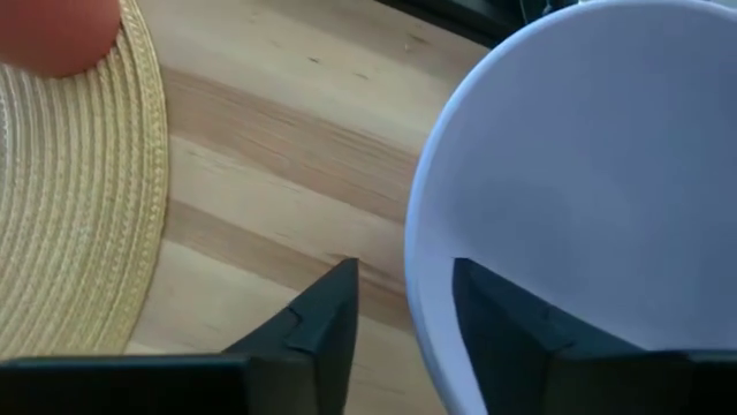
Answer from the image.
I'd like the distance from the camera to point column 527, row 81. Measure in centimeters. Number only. 11.2
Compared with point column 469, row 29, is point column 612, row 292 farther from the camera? no
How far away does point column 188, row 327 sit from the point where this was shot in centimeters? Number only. 15.6
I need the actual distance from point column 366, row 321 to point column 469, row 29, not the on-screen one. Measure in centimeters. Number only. 14.3
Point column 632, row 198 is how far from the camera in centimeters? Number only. 13.9
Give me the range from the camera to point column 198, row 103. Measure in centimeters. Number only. 16.5
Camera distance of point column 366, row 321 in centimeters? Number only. 16.2
